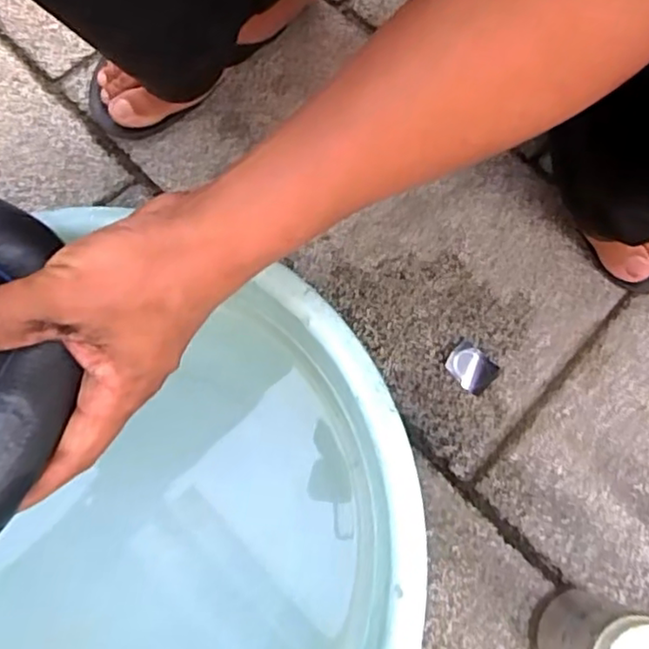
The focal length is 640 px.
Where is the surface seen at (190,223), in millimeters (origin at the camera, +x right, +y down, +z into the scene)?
(-63, -49, 309)

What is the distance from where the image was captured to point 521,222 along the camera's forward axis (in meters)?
0.54

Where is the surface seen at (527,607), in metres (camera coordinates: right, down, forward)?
(0.143, 0.195, 0.462)

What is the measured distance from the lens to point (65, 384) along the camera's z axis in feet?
1.09

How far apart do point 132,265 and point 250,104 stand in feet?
1.09

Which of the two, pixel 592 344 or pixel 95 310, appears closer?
pixel 95 310

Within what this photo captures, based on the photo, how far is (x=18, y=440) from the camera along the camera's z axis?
0.32 metres

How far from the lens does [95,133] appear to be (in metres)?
0.58

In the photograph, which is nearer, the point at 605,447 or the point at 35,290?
the point at 35,290

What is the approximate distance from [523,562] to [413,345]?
0.17 metres

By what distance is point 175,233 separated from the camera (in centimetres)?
30.7

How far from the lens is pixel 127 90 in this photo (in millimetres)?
553

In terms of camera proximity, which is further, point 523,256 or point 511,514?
point 523,256

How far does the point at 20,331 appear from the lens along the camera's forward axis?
0.30 meters

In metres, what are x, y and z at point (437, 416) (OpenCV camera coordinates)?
(0.088, 0.069, 0.502)

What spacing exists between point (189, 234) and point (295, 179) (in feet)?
0.18

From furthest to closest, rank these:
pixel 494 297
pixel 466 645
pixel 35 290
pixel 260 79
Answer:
pixel 260 79 → pixel 494 297 → pixel 466 645 → pixel 35 290

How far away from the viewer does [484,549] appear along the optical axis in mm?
473

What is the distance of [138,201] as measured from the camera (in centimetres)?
57.2

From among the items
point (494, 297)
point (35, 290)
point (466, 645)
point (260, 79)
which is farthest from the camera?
point (260, 79)

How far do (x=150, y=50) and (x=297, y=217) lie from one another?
0.22 m

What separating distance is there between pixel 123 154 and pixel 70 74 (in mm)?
102
